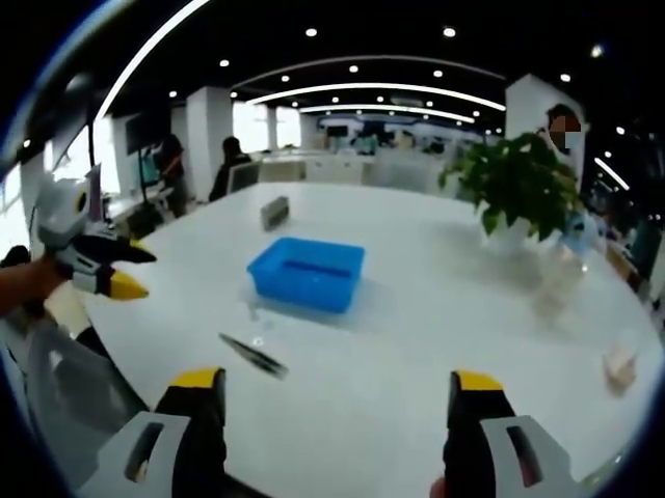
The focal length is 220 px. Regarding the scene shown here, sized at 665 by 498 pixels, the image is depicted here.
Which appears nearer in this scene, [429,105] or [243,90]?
[243,90]

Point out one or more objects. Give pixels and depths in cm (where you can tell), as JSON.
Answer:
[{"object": "potted plant", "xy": [516, 187], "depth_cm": 32.8}, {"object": "blue container", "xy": [307, 272]}]

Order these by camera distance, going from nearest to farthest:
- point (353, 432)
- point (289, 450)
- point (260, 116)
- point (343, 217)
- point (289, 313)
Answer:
point (289, 450), point (353, 432), point (289, 313), point (343, 217), point (260, 116)

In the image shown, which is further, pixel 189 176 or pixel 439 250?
pixel 189 176

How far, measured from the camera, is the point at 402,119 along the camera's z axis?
13.966ft

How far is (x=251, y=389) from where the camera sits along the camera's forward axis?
0.692ft

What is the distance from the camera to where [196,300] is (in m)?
0.34

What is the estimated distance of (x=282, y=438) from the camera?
16.5 centimetres

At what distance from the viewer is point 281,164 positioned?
3.24m

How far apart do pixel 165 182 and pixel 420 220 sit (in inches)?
94.60

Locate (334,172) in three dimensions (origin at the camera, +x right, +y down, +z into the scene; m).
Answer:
(-0.015, -1.150, 2.579)

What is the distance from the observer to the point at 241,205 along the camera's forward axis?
0.82m

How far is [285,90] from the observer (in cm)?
367.8

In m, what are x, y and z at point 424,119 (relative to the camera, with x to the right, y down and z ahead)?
(2.114, -3.444, 4.075)

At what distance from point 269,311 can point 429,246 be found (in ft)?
1.32

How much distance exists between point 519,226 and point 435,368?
0.43 meters

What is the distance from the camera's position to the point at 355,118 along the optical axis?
4594 millimetres

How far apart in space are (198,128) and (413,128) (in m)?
4.58
